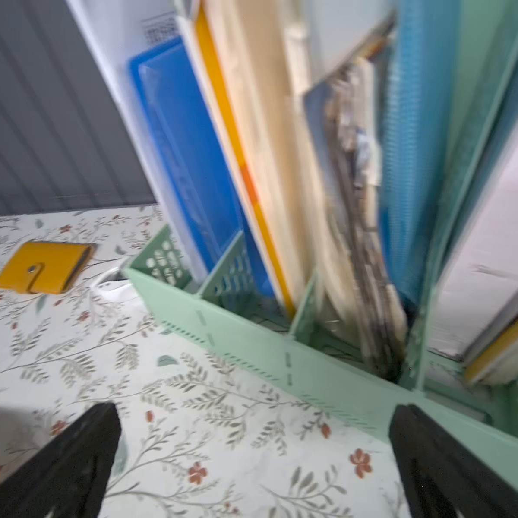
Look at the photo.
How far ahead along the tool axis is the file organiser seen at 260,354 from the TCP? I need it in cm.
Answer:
11.7 cm
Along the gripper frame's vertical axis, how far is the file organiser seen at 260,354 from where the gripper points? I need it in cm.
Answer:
8.8 cm down
